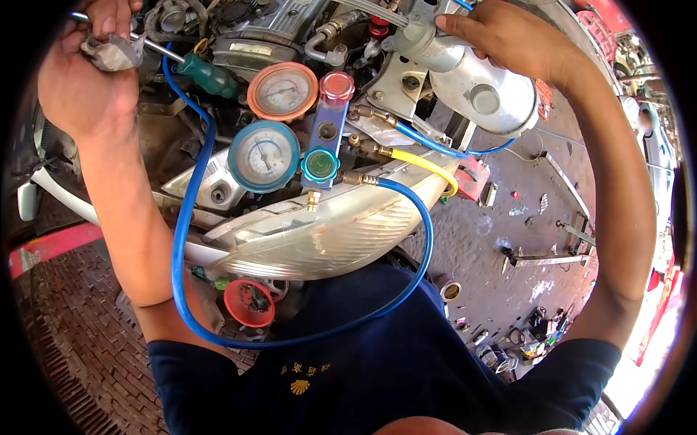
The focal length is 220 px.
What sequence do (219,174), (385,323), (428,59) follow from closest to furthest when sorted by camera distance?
(428,59) → (219,174) → (385,323)

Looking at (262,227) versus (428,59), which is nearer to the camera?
(428,59)

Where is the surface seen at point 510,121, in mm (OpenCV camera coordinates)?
(253, -149, 253)

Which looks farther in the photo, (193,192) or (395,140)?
(395,140)

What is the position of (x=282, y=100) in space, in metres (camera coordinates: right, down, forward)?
(-0.075, -0.136, 0.225)

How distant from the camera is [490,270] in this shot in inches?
63.50

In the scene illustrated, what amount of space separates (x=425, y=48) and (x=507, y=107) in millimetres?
159

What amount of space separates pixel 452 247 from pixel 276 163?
1.601 meters

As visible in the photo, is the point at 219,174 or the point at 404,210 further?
the point at 404,210

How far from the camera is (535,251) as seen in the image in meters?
1.535

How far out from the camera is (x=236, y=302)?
1322 mm

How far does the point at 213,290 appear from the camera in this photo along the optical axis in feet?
4.992

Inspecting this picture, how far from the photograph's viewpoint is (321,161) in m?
0.201

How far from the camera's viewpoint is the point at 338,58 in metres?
0.262

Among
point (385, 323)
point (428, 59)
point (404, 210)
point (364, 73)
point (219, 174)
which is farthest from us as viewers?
point (364, 73)

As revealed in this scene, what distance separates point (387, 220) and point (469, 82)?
221 millimetres

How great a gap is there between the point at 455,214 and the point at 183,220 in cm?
162.3

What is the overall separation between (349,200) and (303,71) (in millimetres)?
171

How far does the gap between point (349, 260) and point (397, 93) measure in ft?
0.881

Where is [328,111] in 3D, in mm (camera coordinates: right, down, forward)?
(-22, -119, 229)

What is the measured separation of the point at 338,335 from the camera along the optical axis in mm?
254

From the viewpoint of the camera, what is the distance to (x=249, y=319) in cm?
136.8

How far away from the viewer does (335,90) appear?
0.653 feet
